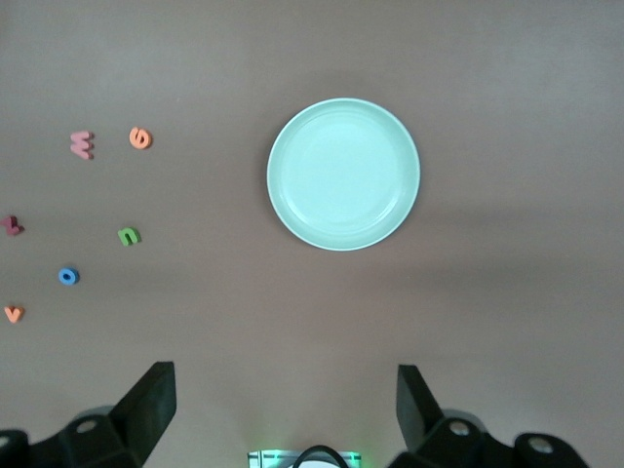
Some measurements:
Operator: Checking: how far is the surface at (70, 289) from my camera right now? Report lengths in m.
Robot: 0.568 m
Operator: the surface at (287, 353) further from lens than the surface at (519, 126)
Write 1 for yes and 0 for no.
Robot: 1
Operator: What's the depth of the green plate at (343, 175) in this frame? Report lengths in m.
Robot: 0.510 m
